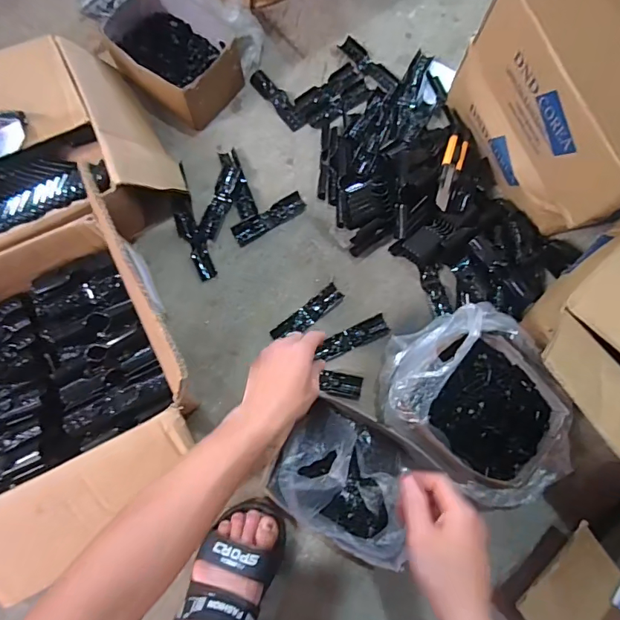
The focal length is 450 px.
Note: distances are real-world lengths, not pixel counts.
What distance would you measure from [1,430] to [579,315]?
753 mm

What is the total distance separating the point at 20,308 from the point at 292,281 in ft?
1.364

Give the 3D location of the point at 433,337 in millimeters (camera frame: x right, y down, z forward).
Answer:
(166, 38, 608)

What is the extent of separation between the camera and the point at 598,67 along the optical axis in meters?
0.467

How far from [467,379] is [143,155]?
592 millimetres

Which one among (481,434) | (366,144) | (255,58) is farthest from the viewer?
(255,58)

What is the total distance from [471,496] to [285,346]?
0.323 meters

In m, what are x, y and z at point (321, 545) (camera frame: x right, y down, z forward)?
(0.016, 0.336, 0.641)

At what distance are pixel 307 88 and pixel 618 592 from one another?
0.901 metres

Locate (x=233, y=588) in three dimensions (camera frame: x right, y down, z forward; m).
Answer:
(-0.097, 0.353, 0.567)

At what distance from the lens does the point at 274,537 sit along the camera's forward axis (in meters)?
0.610

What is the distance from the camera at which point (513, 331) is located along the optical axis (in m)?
0.602

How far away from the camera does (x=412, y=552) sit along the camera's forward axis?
1.355 feet

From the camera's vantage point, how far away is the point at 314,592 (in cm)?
63.0

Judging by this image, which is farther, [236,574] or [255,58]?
[255,58]

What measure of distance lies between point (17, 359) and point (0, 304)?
9.8cm

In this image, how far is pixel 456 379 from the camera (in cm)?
63.7

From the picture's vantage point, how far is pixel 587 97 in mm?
504

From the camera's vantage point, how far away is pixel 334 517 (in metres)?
0.637

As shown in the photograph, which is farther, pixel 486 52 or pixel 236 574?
pixel 486 52

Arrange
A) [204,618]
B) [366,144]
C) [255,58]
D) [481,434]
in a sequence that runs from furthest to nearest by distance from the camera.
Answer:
[255,58] > [366,144] > [481,434] > [204,618]

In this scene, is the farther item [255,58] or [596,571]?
[255,58]

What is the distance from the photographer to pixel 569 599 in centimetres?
57.5
